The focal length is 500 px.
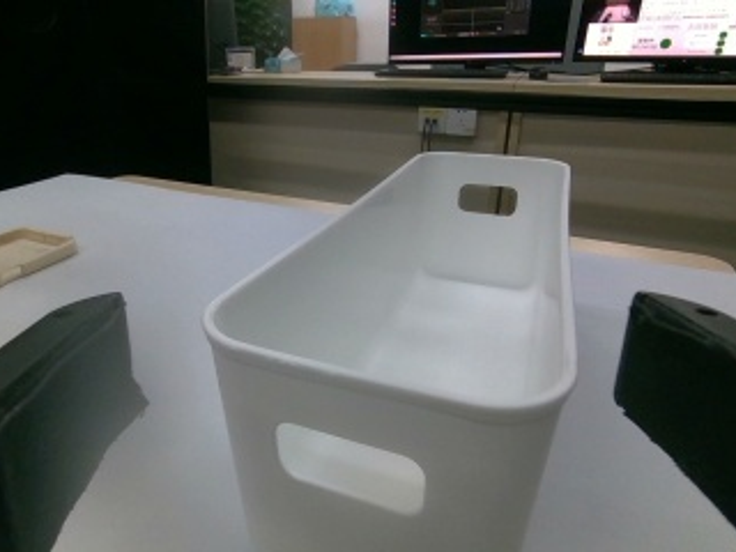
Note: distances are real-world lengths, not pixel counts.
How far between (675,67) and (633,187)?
0.43m

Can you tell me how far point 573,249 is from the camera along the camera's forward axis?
0.50 meters

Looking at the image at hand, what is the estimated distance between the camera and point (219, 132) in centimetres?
182.4

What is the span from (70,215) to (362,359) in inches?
16.35

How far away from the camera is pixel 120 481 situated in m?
0.20

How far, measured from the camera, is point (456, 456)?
117 mm

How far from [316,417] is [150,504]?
11.4 centimetres

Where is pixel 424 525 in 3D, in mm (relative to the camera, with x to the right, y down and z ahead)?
(14, 65, 131)

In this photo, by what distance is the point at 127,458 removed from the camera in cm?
21.5

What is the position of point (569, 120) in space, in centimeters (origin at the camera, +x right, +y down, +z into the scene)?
(55.5, -43.2, 143.1)

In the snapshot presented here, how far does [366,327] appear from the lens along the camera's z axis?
28.7 centimetres

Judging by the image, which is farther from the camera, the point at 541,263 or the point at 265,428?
the point at 541,263

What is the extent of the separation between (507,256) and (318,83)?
1045 millimetres

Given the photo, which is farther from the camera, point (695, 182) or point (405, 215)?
point (695, 182)

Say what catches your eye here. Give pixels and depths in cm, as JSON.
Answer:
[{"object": "white bin", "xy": [417, 323], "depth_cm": 32.9}]

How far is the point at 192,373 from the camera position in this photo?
0.893ft

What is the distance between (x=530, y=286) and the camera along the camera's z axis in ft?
1.21

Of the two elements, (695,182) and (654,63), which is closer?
(695,182)
